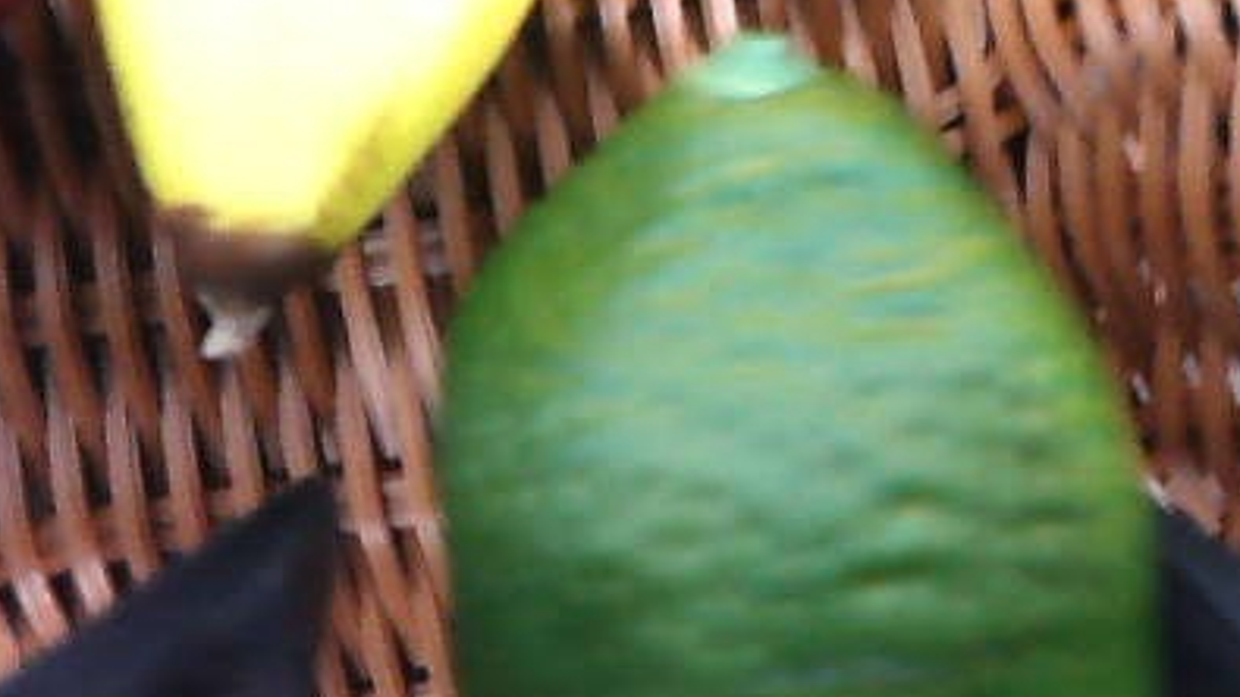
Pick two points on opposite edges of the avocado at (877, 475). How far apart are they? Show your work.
Physical size ≈ 4.9 cm
Edge pixels: (437, 475), (1141, 475)
Apparent size = 1141 - 437 = 704 px
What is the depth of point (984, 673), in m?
0.090
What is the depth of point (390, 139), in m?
0.106
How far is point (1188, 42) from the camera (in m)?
0.122
